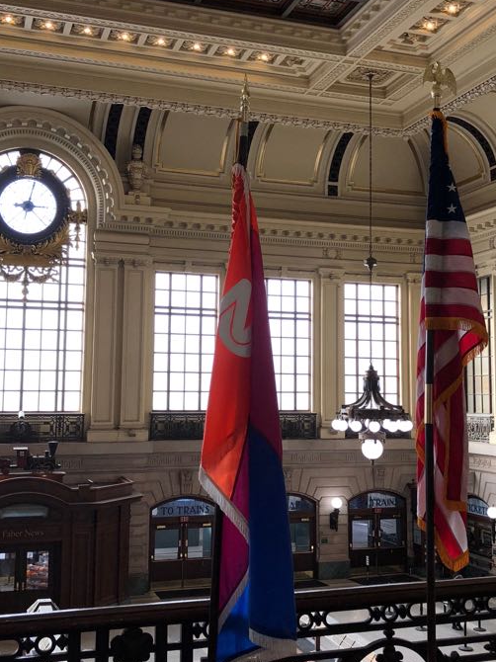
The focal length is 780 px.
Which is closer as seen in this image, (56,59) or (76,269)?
(56,59)

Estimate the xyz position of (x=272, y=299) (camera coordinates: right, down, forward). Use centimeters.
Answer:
(54, -70, 1746)

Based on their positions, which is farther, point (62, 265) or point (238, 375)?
point (62, 265)

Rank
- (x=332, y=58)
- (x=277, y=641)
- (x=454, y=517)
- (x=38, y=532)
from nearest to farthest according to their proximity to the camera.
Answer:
(x=277, y=641)
(x=454, y=517)
(x=332, y=58)
(x=38, y=532)

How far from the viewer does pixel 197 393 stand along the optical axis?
16873mm

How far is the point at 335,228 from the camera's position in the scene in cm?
1769

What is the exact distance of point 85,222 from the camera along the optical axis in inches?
633

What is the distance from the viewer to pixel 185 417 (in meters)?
16.4

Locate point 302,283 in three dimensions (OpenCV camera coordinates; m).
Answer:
(1.25, -1.10, 17.79)

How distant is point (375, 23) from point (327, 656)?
8.94 metres

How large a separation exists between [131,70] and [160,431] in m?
7.48

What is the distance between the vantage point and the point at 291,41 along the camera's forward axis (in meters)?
10.6

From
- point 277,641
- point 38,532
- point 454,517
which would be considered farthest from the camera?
point 38,532

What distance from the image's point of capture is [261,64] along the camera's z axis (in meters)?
11.6

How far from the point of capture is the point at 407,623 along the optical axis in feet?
10.5

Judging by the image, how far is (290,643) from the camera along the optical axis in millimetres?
2975

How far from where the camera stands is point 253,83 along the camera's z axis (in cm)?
1184

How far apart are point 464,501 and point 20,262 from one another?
13367 mm

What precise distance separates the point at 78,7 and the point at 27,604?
393 inches

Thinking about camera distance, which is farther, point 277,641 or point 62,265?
point 62,265

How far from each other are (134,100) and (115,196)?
3.78m

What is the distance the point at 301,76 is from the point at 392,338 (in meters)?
8.15

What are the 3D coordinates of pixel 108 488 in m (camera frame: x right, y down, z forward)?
(-2.63, 2.96, 14.71)
